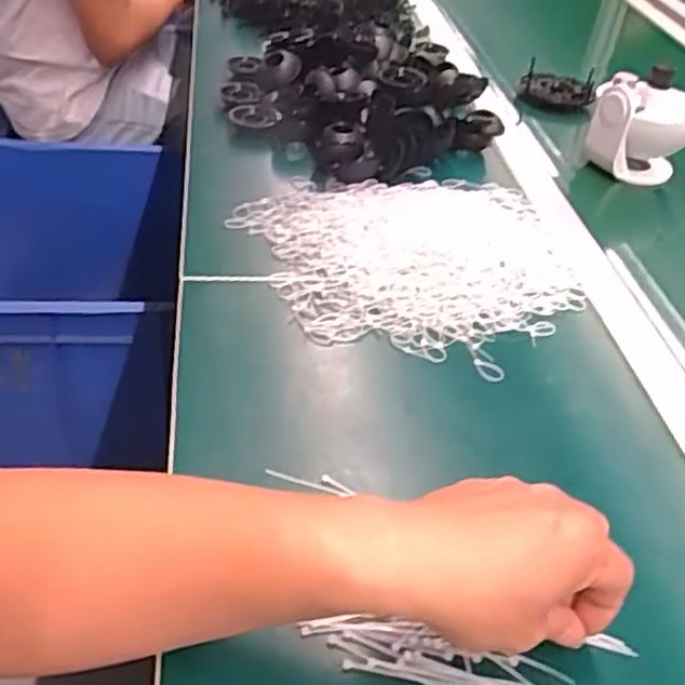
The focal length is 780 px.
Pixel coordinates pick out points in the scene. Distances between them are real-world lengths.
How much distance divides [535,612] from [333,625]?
0.375ft

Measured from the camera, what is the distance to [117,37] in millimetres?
1174

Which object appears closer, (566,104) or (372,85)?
(372,85)

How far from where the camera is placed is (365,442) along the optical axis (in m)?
0.52

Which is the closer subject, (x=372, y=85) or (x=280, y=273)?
(x=280, y=273)

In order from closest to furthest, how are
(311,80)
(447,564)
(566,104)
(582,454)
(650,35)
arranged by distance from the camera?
(447,564)
(582,454)
(311,80)
(566,104)
(650,35)

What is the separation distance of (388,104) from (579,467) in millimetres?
502

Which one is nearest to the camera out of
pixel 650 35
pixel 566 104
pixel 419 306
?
pixel 419 306

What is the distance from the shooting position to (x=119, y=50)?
47.10 inches

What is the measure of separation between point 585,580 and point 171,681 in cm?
19.7

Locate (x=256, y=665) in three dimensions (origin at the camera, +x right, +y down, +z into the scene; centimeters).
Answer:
(-4.3, 16.1, 38.5)

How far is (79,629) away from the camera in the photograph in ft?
1.08

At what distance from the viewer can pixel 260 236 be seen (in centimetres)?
70.3

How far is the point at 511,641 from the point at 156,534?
0.16 metres

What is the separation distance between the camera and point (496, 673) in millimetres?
391

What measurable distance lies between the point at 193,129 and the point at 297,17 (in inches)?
13.93

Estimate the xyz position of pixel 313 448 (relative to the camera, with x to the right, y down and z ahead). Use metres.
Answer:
(-0.019, 0.069, 0.507)

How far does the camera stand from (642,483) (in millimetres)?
510

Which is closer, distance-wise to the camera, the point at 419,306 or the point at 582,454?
the point at 582,454

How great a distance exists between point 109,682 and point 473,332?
0.66 meters

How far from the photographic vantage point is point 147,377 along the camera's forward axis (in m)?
0.91

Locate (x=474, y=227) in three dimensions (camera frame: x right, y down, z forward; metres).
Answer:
(0.121, -0.105, 0.719)

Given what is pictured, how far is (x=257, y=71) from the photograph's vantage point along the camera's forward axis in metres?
0.94
